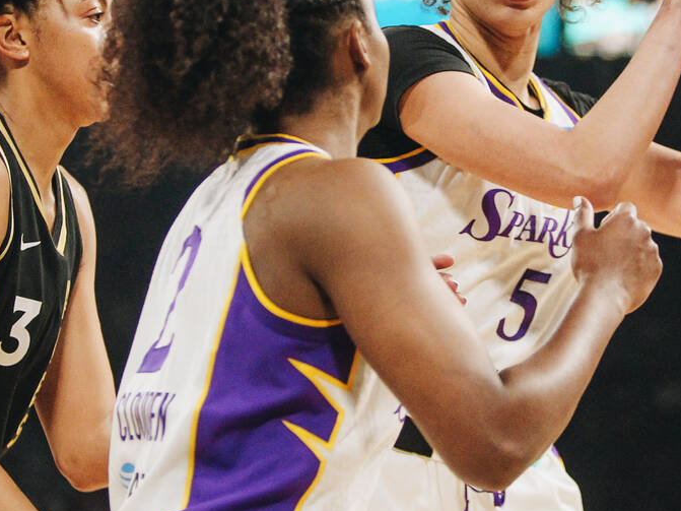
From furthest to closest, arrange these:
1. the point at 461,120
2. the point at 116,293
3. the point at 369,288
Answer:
the point at 116,293 > the point at 461,120 > the point at 369,288

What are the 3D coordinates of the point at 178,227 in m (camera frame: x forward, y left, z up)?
(1.79, 0.23, 0.04)

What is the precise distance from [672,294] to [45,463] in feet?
22.5

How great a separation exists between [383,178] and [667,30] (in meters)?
1.05

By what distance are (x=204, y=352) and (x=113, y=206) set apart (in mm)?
11008

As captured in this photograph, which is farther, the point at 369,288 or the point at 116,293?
the point at 116,293

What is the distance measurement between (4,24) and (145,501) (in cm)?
124

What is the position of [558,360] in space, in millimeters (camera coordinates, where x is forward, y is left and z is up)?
(1651, -282, -135)

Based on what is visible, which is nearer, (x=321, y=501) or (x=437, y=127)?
(x=321, y=501)

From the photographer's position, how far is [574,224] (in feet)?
6.27

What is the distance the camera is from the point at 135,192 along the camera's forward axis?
39.2 ft

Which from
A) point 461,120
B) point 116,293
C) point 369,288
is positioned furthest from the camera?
point 116,293

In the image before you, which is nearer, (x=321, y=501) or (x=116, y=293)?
(x=321, y=501)

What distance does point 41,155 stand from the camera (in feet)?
8.14

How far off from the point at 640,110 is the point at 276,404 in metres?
1.08

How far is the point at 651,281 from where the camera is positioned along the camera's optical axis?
73.9 inches

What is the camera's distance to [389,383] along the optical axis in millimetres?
1547

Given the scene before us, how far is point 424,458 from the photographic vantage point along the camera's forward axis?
2434 millimetres

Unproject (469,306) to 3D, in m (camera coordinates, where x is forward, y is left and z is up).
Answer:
(2.47, -0.25, -0.10)

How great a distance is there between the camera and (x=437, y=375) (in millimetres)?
1520

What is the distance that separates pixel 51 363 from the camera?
8.74 ft

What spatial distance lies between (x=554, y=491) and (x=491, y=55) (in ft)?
2.99

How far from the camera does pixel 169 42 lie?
1676 mm
